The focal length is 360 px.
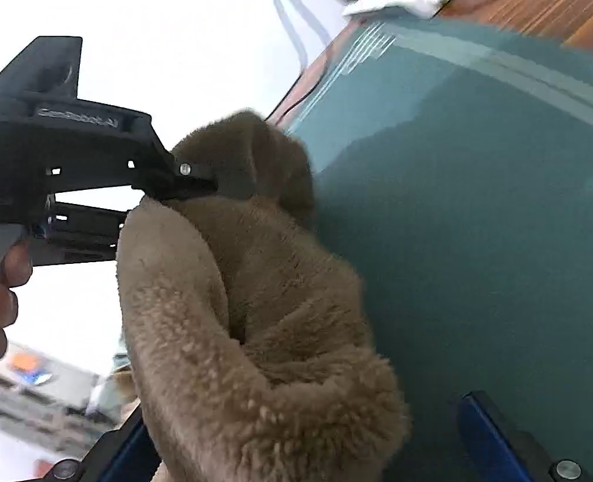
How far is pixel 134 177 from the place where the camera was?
0.157m

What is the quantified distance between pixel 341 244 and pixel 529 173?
0.126 m

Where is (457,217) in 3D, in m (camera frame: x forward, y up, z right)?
(0.158, 0.012, 0.075)

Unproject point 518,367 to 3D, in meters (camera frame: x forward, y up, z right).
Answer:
(0.100, -0.041, 0.075)

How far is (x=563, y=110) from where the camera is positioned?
0.126 meters

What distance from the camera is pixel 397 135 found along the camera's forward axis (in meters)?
0.235

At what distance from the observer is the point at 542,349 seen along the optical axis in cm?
9.5

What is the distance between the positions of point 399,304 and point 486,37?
0.197 metres

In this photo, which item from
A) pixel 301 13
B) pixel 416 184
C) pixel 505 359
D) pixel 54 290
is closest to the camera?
pixel 505 359

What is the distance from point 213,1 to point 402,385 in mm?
1947

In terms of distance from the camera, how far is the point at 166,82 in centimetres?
173.4

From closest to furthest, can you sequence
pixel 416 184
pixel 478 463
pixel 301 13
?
pixel 478 463
pixel 416 184
pixel 301 13

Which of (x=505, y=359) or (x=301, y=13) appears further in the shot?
(x=301, y=13)

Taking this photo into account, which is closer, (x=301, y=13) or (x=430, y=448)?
(x=430, y=448)

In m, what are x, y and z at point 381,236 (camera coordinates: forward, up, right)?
(0.199, 0.003, 0.047)

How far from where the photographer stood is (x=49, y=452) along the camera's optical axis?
3093mm

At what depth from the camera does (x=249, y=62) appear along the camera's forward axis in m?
1.741

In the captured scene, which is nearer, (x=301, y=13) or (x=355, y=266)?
(x=355, y=266)

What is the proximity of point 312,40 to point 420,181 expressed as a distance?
183.2 cm

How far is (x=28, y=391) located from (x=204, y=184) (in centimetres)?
383.6

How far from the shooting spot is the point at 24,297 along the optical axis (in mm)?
2443

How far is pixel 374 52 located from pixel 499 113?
23.6 cm

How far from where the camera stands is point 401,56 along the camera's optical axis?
293 mm
